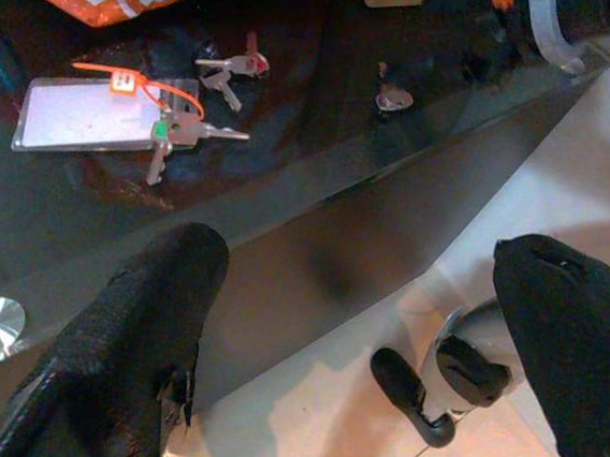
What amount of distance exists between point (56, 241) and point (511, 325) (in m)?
0.24

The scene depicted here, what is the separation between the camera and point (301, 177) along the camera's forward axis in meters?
0.28

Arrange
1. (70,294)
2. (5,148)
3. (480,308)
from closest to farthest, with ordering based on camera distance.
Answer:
1. (70,294)
2. (5,148)
3. (480,308)

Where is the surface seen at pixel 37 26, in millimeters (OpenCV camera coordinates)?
(-198, -150, 325)

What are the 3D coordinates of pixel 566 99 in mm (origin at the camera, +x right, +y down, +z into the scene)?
(254, -126, 407)

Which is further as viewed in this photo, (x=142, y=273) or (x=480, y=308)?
(x=480, y=308)

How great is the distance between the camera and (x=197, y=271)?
0.09 m

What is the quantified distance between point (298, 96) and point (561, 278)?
266mm

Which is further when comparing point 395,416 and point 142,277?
point 395,416

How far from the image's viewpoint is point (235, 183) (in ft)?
0.90

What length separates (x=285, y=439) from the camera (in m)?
0.72

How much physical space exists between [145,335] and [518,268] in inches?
2.86

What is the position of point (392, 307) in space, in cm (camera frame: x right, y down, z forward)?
(17.3, 15.5, 85.3)

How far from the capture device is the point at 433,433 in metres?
0.72

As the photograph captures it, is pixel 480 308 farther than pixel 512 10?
Yes

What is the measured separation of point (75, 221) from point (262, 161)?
0.12 meters

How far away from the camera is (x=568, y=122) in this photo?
0.49m

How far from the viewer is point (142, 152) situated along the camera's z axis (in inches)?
10.84

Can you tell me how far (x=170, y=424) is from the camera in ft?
0.25

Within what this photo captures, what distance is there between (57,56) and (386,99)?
0.24 m

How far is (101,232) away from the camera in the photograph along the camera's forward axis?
9.83 inches

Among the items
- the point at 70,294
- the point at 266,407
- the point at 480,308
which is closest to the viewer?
the point at 70,294

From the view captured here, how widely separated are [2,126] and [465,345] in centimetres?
44.7
